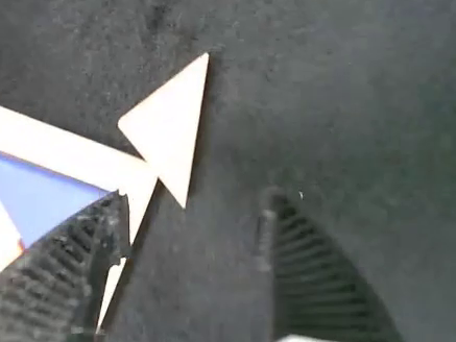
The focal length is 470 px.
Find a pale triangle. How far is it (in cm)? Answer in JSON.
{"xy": [173, 125], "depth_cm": 15.4}
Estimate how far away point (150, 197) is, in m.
0.163
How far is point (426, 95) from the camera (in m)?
0.152
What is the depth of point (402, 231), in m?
0.165
